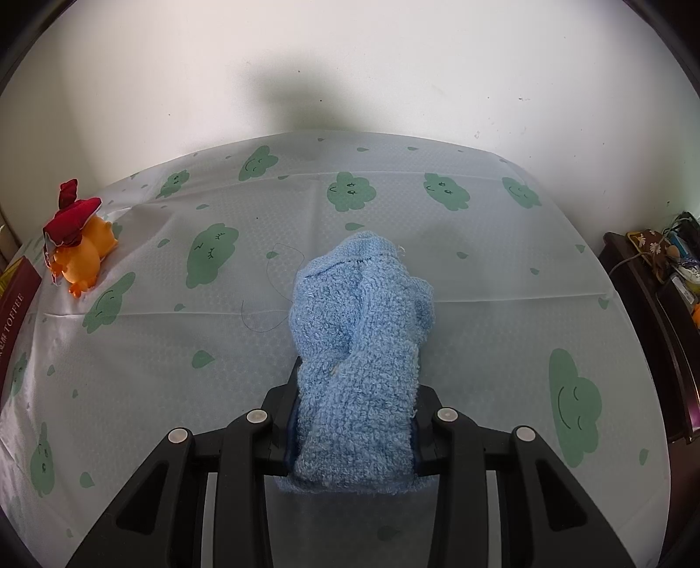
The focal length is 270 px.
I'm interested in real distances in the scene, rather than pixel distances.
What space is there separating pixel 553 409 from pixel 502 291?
0.08m

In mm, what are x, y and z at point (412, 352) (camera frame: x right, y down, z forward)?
(22, 19, 89)

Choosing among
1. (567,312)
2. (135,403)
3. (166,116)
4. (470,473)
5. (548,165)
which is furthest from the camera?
(548,165)

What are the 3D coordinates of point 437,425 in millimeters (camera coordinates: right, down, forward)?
(27, 39, 71)

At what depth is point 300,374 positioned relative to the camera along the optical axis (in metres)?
0.09

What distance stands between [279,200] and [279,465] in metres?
0.22

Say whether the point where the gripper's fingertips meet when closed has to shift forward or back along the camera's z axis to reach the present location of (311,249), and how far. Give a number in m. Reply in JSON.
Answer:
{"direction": "forward", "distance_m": 0.053}

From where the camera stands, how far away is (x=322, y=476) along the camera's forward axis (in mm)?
63

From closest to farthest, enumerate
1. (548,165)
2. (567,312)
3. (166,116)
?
(567,312) < (166,116) < (548,165)

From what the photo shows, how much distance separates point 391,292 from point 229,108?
35.7cm

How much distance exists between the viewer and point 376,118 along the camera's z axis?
0.972 ft

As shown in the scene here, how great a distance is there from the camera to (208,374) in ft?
0.41

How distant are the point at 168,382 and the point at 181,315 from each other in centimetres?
4.7

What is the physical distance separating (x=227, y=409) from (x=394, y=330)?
0.09 meters

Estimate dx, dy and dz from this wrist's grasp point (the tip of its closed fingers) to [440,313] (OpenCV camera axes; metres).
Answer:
(0.050, -0.027, 0.016)

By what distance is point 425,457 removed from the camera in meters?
0.06

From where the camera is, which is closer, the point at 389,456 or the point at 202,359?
the point at 389,456

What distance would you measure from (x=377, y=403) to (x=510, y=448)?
0.147ft

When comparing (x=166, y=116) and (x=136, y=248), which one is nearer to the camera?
(x=136, y=248)

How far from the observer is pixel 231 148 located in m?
0.31

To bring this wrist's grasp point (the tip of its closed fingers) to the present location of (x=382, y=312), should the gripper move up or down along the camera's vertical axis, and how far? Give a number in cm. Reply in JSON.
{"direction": "up", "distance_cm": 3.1}

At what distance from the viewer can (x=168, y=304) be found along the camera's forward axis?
0.15 meters

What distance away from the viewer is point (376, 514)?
3.26 inches

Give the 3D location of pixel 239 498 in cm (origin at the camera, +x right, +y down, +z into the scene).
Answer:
(-2.4, 4.5, 4.4)

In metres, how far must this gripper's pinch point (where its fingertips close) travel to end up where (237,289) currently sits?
0.09

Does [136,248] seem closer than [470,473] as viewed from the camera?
No

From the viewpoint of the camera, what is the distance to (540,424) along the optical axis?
0.325ft
